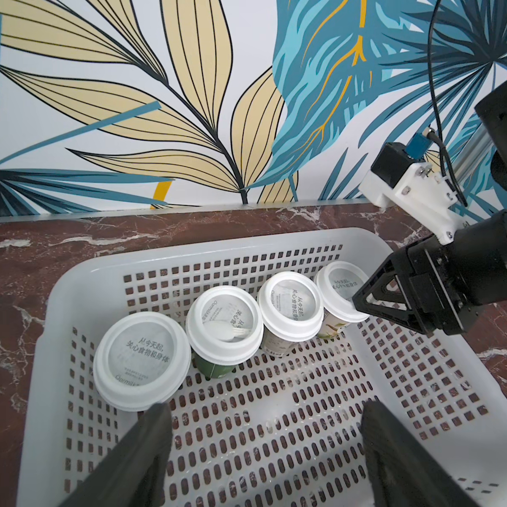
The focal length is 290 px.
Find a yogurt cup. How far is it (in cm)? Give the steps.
Position in the image: (143, 349)
Endpoints: (102, 339), (180, 383)
Size in pixels = √((180 − 102)² + (383 − 339)²) = 90 px
True size ≈ 6.9 cm
Depth = focal length × true size ÷ size in pixels = 290 × 6.9 ÷ 90 = 22.2 cm
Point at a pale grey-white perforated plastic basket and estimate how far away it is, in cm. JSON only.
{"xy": [267, 439], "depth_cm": 27.7}
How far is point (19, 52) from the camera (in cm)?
29.0
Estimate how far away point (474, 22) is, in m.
0.45
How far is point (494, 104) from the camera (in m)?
0.17
